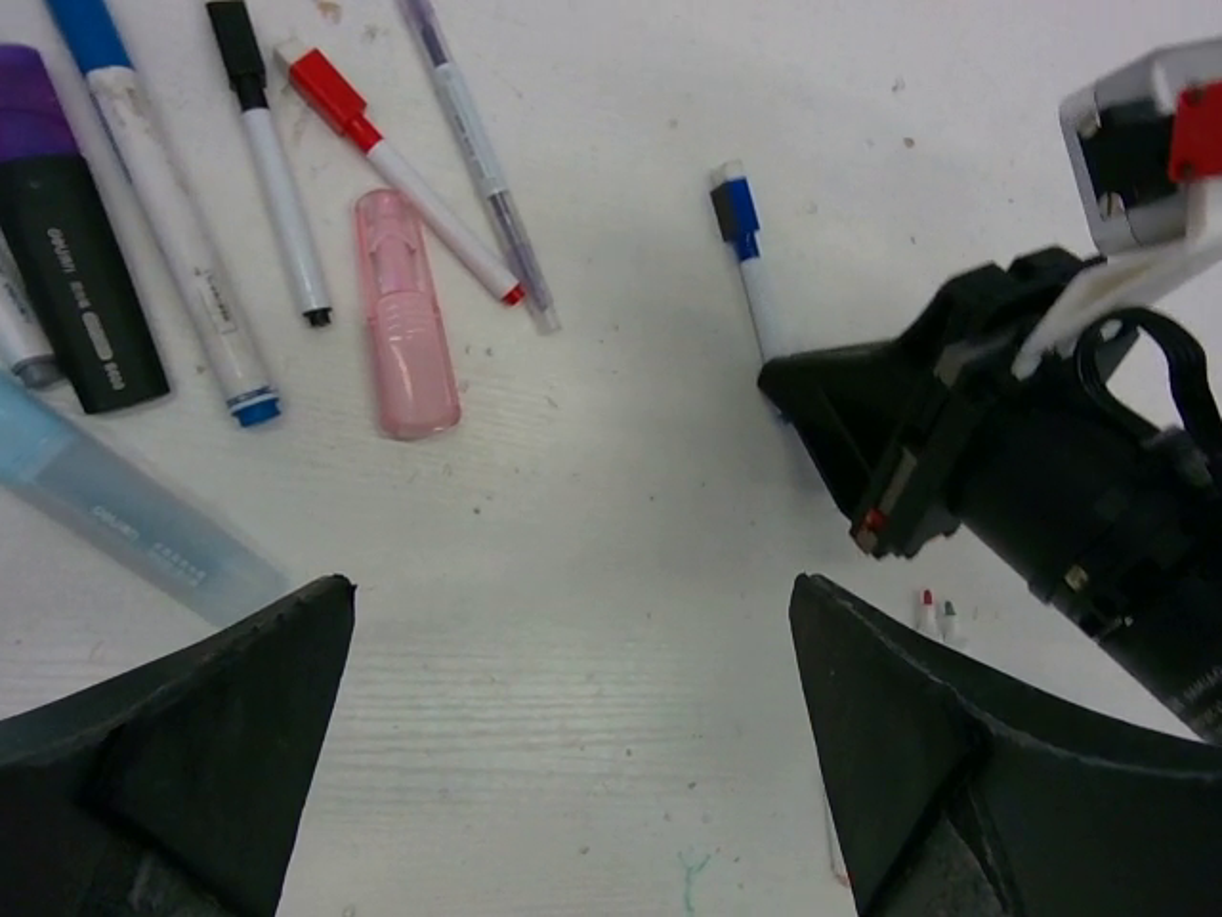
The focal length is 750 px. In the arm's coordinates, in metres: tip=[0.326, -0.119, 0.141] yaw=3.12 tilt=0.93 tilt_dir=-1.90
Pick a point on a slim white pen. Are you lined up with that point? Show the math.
Slim white pen: pixel (201, 277)
Spot straight below the gripper: (459, 542)
Error right in the picture ≈ -0.083 m
Error up in the picture ≈ 0.084 m
Picture right, in the arm's axes = (cos(yaw), sin(yaw)) = (cos(3.12), sin(3.12)) = (-1.000, 0.022)
Picture up, in the arm's axes = (-sin(yaw), cos(yaw)) = (-0.022, -1.000)
Move = error right * picture right + error up * picture up = -0.083 * (-1.000, 0.022) + 0.084 * (-0.022, -1.000) = (0.081, -0.086) m
New position = tip + move = (0.326, -0.119) + (0.081, -0.086) = (0.407, -0.205) m
Distance to move = sqrt(0.081^2 + (-0.086)^2) = 0.118 m
Lined up (within 0.02 m)? 0.118 >= 0.02, so no
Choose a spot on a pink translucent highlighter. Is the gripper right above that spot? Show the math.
Pink translucent highlighter: pixel (413, 371)
Spot straight below the gripper: (459, 542)
Error right in the picture ≈ -0.018 m
Error up in the picture ≈ 0.059 m
Picture right, in the arm's axes = (cos(yaw), sin(yaw)) = (cos(3.12), sin(3.12)) = (-1.000, 0.022)
Picture up, in the arm's axes = (-sin(yaw), cos(yaw)) = (-0.022, -1.000)
Move = error right * picture right + error up * picture up = -0.018 * (-1.000, 0.022) + 0.059 * (-0.022, -1.000) = (0.017, -0.059) m
New position = tip + move = (0.326, -0.119) + (0.017, -0.059) = (0.343, -0.178) m
Distance to move = sqrt(0.017^2 + (-0.059)^2) = 0.061 m
Lined up (within 0.02 m)? 0.061 >= 0.02, so no
